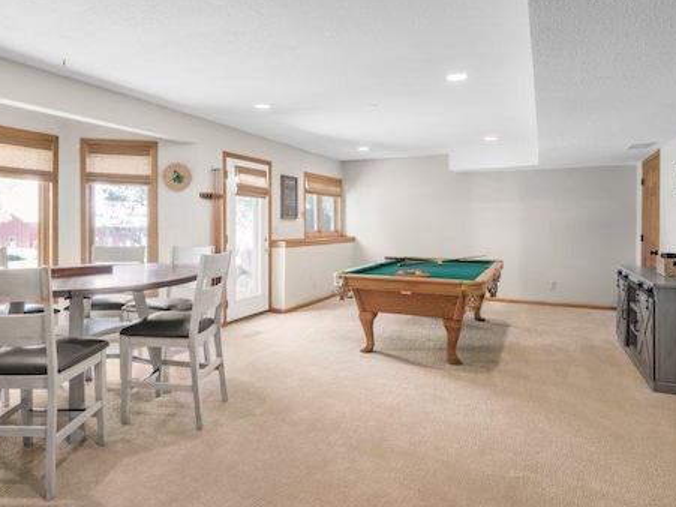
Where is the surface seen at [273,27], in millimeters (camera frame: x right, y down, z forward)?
(-376, -1304, 2613)

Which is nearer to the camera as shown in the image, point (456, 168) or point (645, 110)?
point (645, 110)

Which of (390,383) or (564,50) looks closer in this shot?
(564,50)

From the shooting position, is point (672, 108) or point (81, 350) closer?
point (81, 350)

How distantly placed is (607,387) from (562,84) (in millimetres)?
2201

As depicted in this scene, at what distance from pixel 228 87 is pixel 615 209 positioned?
5.64 meters

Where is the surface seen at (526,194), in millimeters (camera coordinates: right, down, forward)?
(2815, -896, 7093)

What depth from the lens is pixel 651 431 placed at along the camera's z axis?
2.84 m

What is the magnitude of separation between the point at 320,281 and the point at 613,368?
409 centimetres

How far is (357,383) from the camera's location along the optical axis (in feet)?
11.7

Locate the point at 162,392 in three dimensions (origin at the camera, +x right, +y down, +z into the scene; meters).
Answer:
(-1.24, 0.98, 3.23)

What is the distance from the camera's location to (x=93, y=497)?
201 centimetres

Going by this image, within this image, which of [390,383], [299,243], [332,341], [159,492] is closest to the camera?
[159,492]

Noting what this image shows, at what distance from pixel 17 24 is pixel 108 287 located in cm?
166

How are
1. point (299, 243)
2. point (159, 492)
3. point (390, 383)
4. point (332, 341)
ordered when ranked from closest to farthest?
1. point (159, 492)
2. point (390, 383)
3. point (332, 341)
4. point (299, 243)

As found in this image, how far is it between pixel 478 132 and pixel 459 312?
2785 millimetres

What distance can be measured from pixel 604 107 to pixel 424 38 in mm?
1641

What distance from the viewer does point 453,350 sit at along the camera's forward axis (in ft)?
13.4

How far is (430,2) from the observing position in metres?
2.32

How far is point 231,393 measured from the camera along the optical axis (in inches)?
128

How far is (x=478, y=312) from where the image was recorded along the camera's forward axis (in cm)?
579

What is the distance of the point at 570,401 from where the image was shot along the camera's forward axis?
3269 millimetres

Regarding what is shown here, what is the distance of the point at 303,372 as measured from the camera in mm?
3768
